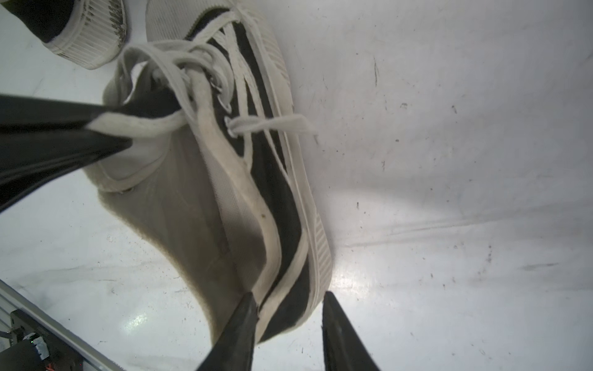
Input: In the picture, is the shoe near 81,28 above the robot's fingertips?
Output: yes
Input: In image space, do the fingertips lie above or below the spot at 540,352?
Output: above
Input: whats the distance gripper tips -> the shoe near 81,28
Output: 270 millimetres
